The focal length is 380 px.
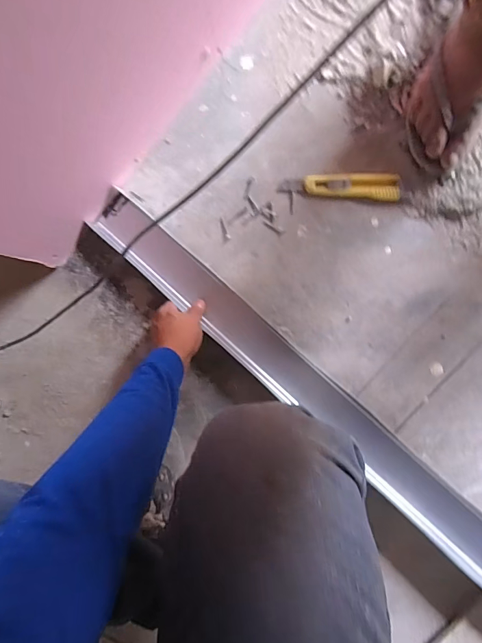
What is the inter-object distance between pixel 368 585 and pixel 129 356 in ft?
1.546

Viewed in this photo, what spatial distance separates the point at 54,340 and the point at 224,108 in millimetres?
479

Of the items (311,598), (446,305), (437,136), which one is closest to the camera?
(311,598)

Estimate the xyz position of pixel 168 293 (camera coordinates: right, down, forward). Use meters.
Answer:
(-0.115, -0.044, 0.610)

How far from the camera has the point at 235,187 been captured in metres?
0.613

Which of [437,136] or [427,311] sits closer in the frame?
[437,136]

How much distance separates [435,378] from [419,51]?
47.9cm

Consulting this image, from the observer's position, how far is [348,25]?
0.586 m

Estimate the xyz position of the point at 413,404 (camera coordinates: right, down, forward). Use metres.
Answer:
(0.264, 0.126, 0.589)

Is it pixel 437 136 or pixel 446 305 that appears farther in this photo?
pixel 446 305

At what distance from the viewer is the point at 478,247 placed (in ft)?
1.874

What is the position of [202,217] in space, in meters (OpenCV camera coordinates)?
(-0.063, -0.169, 0.627)

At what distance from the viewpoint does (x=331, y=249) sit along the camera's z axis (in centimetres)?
59.8

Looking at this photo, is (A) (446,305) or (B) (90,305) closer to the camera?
(A) (446,305)

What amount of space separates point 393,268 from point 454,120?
0.683 feet

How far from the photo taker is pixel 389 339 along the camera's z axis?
59.7 cm

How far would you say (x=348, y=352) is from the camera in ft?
1.982

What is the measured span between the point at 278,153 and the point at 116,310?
36.6cm

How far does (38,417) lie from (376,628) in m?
0.595

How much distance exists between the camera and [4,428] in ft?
2.213

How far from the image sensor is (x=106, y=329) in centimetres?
65.1

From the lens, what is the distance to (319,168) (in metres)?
0.597

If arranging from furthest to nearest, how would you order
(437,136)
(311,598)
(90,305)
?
1. (90,305)
2. (437,136)
3. (311,598)
